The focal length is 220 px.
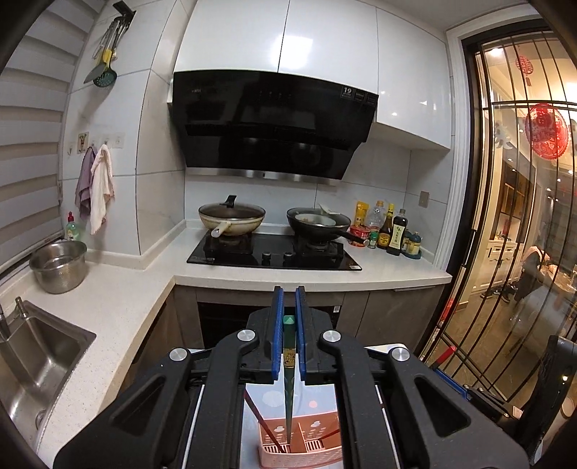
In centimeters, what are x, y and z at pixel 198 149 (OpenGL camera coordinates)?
(-47.2, 44.0, -102.4)

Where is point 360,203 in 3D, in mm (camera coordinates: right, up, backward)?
(450, 195, -1347)

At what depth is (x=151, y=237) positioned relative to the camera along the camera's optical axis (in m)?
0.800

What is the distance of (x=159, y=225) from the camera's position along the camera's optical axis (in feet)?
2.891

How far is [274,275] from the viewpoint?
835mm

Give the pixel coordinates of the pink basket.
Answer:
(302, 456)

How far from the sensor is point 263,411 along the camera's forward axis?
13.75 inches

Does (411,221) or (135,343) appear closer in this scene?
(135,343)

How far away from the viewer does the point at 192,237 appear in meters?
1.115

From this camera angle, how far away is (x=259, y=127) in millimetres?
906

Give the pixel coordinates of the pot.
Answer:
(59,264)

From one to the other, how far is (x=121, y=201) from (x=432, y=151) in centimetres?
161.6

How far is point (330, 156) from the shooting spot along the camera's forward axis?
1124 mm

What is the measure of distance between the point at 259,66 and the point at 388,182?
108.1 cm

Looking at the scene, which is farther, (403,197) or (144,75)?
(403,197)

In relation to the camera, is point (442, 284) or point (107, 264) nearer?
point (107, 264)

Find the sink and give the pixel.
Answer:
[39,356]

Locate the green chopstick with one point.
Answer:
(289, 381)

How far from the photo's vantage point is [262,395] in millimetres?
391

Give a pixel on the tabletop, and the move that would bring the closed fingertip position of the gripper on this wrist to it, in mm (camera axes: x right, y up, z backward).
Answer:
[119,310], offset (-486, -184, -340)

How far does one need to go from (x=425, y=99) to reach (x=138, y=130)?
1.302 metres

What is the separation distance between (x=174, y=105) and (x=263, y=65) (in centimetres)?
41.1
